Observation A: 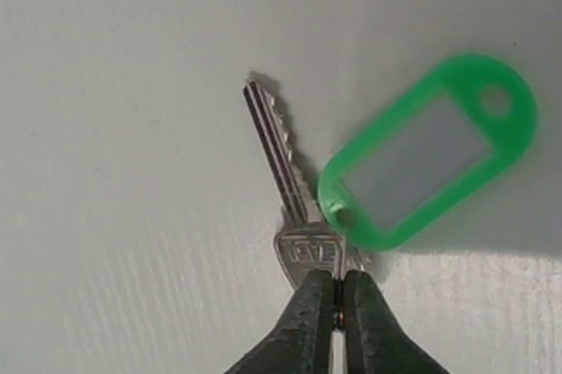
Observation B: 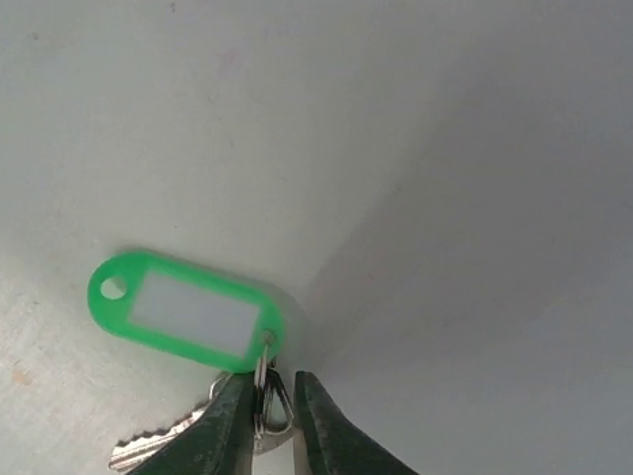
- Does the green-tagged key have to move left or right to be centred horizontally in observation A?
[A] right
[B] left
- [B] left
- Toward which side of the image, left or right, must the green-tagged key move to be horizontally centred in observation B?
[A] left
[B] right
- [B] right
